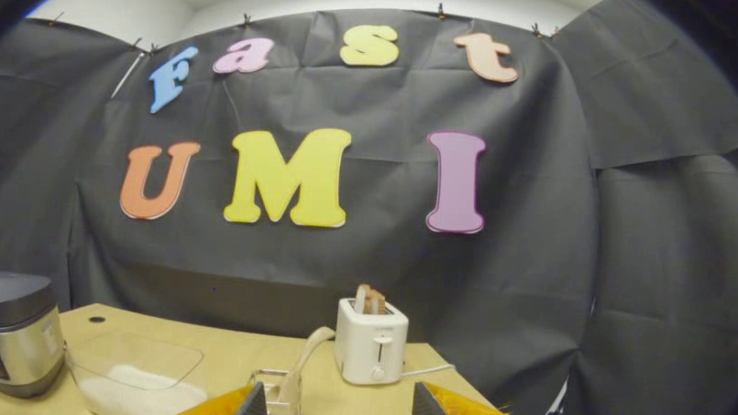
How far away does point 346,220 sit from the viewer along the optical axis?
76.4 centimetres

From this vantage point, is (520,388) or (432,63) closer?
(520,388)

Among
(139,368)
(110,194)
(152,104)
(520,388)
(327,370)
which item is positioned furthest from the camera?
(152,104)

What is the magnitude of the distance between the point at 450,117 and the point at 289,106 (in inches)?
18.28

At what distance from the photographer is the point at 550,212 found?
717mm

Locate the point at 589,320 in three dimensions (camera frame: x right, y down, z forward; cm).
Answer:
(63.4, 29.4, 62.3)

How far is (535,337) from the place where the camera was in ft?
2.148

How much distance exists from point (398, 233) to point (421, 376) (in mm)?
390

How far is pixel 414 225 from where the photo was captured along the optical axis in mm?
748

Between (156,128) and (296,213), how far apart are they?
0.731 metres

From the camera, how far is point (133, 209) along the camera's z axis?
2.622ft

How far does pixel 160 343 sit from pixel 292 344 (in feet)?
1.154

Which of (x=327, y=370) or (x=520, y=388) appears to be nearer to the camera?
(x=327, y=370)

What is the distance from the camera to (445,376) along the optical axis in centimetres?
54.9

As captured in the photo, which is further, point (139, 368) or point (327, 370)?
point (327, 370)

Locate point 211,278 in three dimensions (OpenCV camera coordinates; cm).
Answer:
(-44.0, 20.8, 74.0)

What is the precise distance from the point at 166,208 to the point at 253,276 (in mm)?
400

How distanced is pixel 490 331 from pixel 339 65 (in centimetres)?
100.1

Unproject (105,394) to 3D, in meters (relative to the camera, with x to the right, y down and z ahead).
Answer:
(-0.411, 0.295, 0.238)

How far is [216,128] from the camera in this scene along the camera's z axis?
0.889 metres

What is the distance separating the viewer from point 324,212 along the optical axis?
2.518 feet

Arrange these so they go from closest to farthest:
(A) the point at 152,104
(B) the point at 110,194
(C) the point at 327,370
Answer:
1. (C) the point at 327,370
2. (B) the point at 110,194
3. (A) the point at 152,104

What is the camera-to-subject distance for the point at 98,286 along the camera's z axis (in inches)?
29.44
